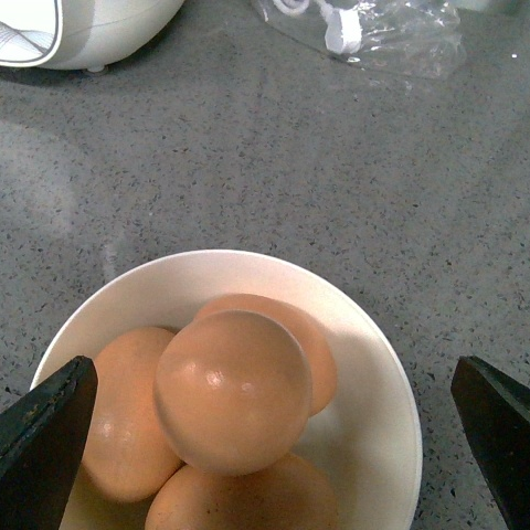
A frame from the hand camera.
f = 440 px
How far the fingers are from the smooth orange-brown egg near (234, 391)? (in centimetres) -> 0.8 cm
